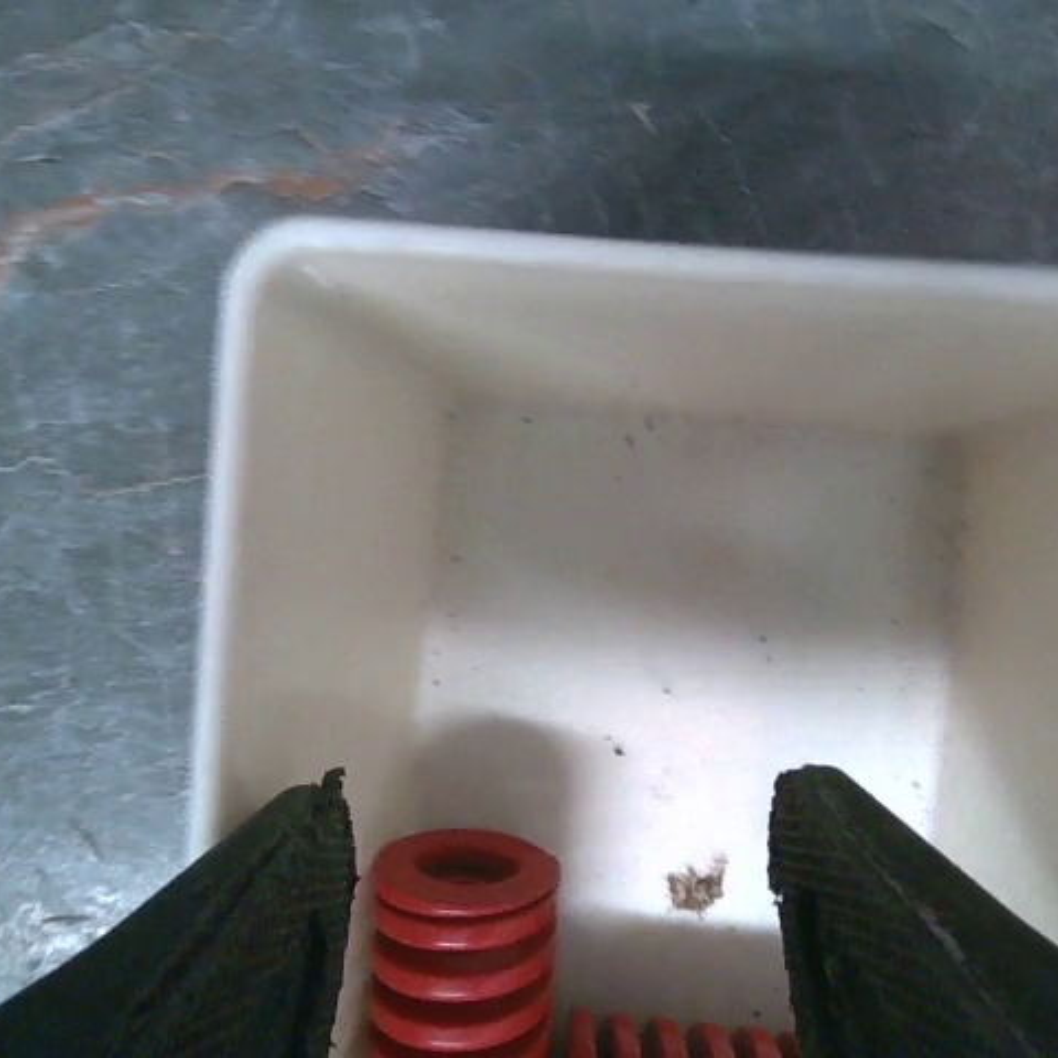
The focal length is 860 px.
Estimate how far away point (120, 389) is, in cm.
15.6
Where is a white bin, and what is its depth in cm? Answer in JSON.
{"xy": [605, 534], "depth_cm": 14.7}
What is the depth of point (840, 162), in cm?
14.6
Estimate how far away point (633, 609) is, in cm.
14.7
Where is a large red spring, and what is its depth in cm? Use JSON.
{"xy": [466, 898], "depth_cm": 12.7}
